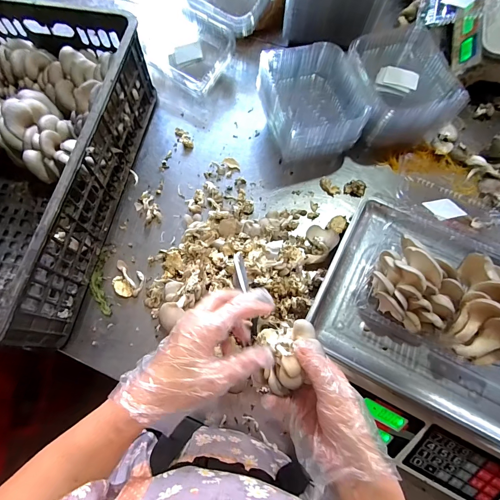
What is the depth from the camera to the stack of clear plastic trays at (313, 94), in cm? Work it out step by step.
Opposite edges: (313, 43), (313, 159)
Physical size across the view ≈ 22.2 cm
Apparent size = 159 - 43 = 116 px
Focal length ≈ 300 px
Depth = focal length · physical size / apparent size = 300 · 22.2 / 116 = 57.4 cm
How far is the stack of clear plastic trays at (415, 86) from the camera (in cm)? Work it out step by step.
Opposite edges: (393, 28), (417, 142)
Physical size across the view ≈ 23.0 cm
Apparent size = √((417 - 393)² + (142 - 28)²) = 116 px
Depth = focal length · physical size / apparent size = 300 · 23.0 / 116 = 59.5 cm
